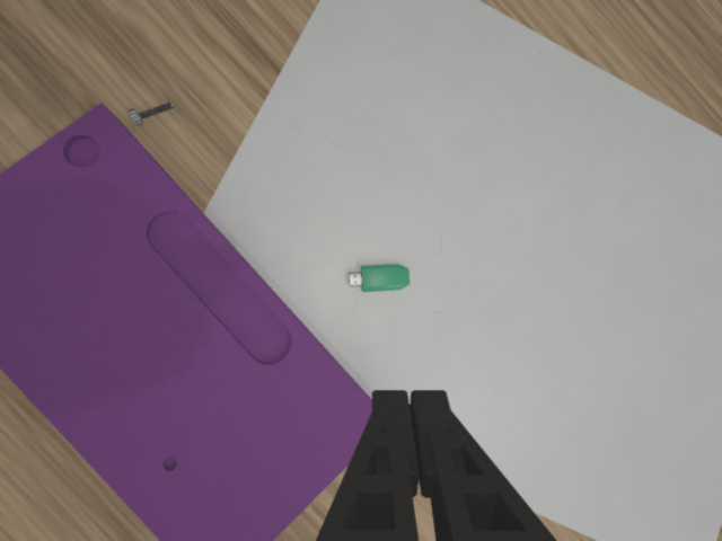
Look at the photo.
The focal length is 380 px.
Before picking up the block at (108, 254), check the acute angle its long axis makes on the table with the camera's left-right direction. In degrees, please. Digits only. 48
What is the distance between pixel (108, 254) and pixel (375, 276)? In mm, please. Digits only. 134
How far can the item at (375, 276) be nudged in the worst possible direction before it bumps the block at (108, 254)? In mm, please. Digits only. 33
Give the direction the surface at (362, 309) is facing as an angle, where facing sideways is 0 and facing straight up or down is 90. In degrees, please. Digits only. 90
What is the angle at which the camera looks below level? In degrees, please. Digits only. 81
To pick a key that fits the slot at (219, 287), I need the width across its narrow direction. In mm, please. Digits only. 22
